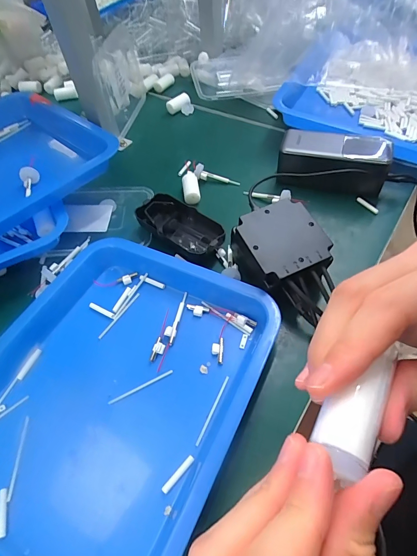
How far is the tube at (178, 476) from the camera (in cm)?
24.9
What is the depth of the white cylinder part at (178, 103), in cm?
57.0
